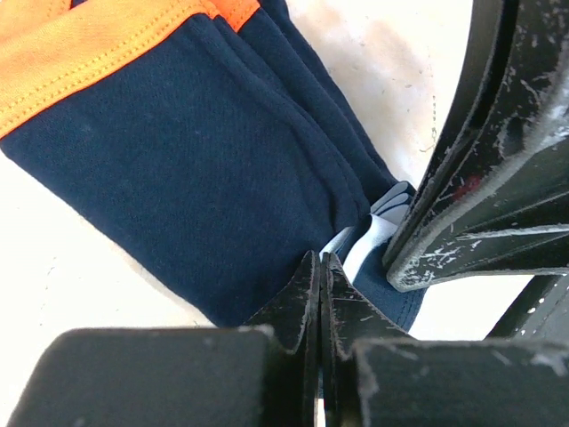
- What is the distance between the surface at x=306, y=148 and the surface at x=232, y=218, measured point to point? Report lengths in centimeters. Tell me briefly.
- Close to 3.8 cm.
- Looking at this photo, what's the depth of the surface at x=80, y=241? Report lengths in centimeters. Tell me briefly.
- Maybe 14.0 cm.
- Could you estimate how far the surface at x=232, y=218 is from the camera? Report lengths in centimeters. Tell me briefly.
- Depth: 14.2 cm.
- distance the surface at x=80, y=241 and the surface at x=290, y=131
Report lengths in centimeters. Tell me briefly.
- Approximately 8.4 cm.
